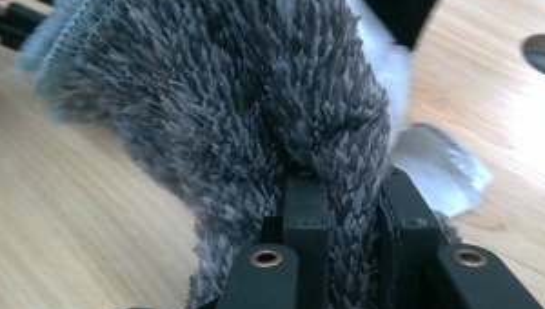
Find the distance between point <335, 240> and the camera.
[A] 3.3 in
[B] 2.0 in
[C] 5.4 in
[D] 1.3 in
A
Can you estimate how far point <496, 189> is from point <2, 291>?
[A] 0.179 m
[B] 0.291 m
B
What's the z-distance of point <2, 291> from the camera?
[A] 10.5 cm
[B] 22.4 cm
B
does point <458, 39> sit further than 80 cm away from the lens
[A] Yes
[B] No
B
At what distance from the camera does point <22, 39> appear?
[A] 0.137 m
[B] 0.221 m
B
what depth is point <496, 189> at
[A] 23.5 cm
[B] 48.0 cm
A
